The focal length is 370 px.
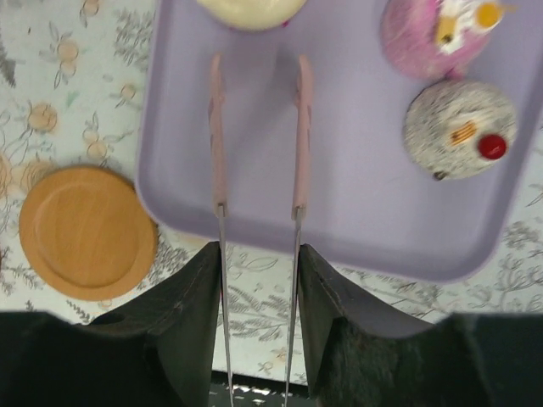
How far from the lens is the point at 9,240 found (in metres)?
0.239

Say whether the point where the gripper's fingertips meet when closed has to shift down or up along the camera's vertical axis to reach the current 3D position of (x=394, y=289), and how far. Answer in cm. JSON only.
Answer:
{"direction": "down", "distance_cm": 3.6}

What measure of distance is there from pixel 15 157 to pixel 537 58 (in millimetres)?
318

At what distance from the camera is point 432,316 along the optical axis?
0.796 ft

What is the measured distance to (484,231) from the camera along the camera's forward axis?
22.6 centimetres

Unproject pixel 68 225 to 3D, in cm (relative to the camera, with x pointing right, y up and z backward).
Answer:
(-13.0, -1.4, -23.0)

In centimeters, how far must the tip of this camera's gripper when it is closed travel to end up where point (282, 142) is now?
9.3

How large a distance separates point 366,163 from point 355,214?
32 mm

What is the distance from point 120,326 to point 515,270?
0.822ft

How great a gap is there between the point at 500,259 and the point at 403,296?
64mm

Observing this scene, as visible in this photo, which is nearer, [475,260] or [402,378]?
[402,378]

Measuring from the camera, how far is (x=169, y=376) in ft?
0.205

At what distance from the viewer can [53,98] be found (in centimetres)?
22.2

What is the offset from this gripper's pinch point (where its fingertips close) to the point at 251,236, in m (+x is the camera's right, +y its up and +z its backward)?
(-0.008, -0.001, -0.083)

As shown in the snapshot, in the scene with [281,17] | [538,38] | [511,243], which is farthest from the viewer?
[511,243]

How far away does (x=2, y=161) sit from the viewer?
9.04 inches

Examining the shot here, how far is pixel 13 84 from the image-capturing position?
0.221m

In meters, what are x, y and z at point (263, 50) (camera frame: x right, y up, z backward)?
(-0.005, 0.088, -0.212)

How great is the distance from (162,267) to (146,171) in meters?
0.065

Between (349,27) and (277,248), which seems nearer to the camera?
(349,27)

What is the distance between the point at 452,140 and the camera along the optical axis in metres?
0.188

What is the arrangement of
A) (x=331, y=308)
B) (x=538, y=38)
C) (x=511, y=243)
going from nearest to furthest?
(x=331, y=308)
(x=538, y=38)
(x=511, y=243)

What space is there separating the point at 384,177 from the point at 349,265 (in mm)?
59

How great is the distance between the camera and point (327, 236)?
0.231m

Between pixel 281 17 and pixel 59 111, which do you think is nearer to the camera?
pixel 281 17

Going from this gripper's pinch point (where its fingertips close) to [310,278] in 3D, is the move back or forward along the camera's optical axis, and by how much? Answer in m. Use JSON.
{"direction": "back", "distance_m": 0.044}

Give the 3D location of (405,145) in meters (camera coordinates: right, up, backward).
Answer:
(0.079, 0.034, -0.219)
